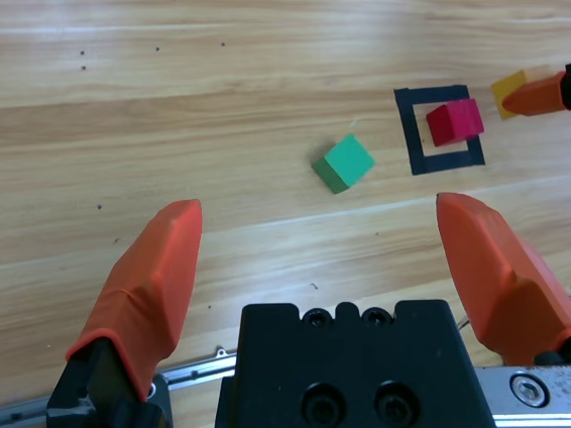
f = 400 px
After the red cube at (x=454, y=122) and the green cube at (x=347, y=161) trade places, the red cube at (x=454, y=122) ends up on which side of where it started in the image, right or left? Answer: Left.
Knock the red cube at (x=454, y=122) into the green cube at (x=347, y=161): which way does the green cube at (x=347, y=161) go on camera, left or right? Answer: Left.
